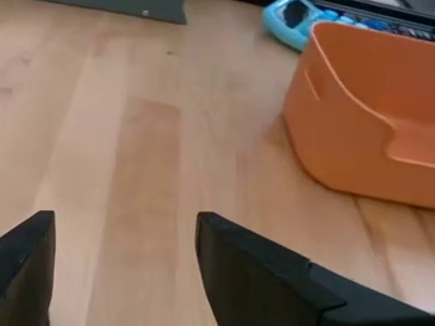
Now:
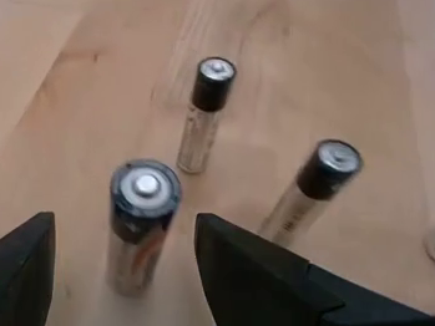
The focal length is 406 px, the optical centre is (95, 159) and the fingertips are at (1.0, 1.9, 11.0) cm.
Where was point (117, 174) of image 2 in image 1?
out of view
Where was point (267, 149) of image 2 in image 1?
out of view
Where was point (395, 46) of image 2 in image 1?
[37, 180]
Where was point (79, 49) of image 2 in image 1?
out of view
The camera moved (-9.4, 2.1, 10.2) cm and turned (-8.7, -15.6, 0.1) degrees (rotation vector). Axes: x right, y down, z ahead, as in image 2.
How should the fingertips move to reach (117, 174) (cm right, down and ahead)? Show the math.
Match in image 1: out of view, so can't triangulate
Estimated depth ≈ 8.2 cm
Right of the camera = (x - centre x) * depth / focal length = (117 - 95) * 8.2 / 406 = 0.4 cm
Down from the camera = (y - centre y) * depth / focal length = (174 - 159) * 8.2 / 406 = 0.3 cm
From the fingertips = (right, down, depth) - fingertips = (0.4, 0.3, 8.2) - (1.0, 1.9, 11.0) = (-0.6, -1.6, -2.8) cm
Between the fingers? no
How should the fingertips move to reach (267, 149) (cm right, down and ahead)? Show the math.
Match in image 1: out of view, so can't triangulate
Estimated depth ≈ 14.3 cm
Right of the camera = (x - centre x) * depth / focal length = (267 - 95) * 14.3 / 406 = 6.1 cm
Down from the camera = (y - centre y) * depth / focal length = (149 - 159) * 14.3 / 406 = -0.4 cm
From the fingertips = (right, down, depth) - fingertips = (6.1, -0.4, 14.3) - (1.0, 1.9, 11.0) = (5.1, -2.3, 3.3) cm
Between the fingers? no
